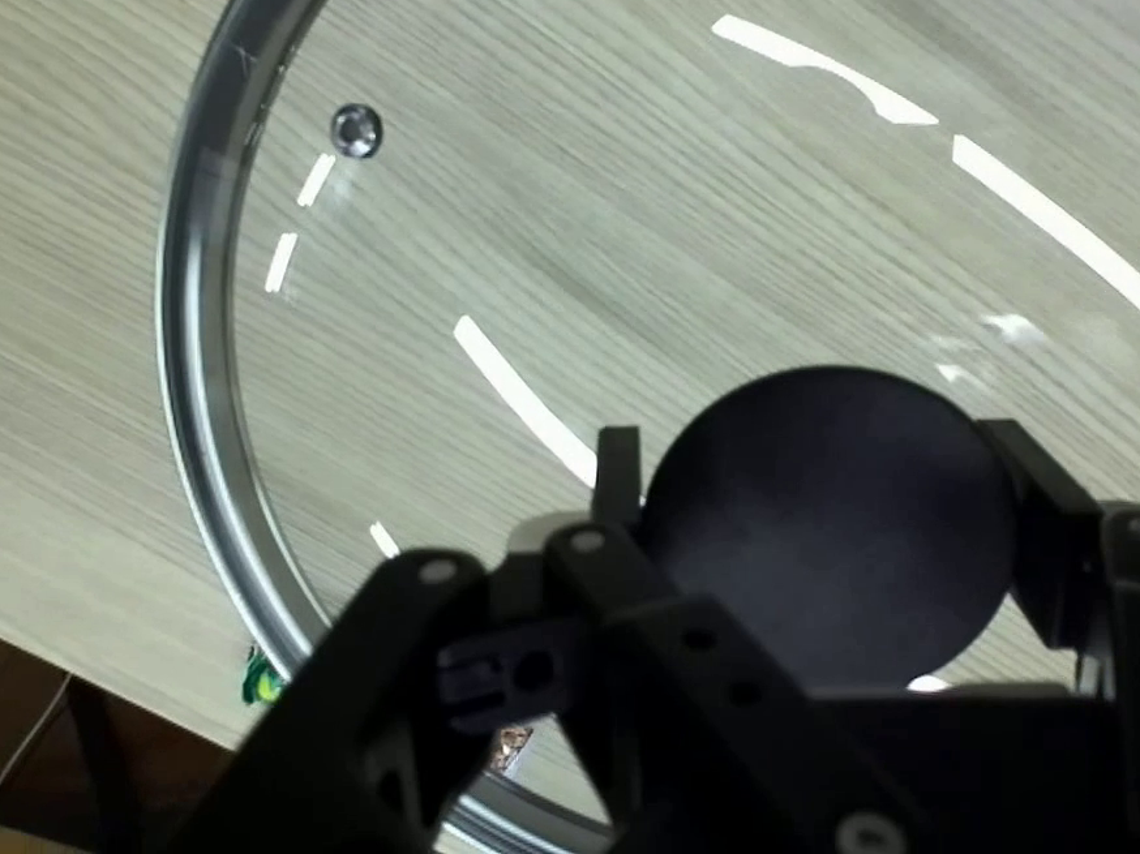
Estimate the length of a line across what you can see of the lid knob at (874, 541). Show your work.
Physical span ≈ 5.2 cm
Edges: (707, 408), (984, 629)
Apparent span = √((984 - 707)² + (629 - 408)²) = 354 px
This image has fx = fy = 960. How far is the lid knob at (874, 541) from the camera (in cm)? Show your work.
Distance = focal length · physical span / apparent span = 960 · 5.2 / 354 = 14.1 cm
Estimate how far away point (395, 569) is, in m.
0.117
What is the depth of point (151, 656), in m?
0.464
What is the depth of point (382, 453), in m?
0.398
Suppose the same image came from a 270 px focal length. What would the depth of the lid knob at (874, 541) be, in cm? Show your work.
Distance = focal length · physical span / apparent span = 270 · 5.2 / 354 = 4.0 cm
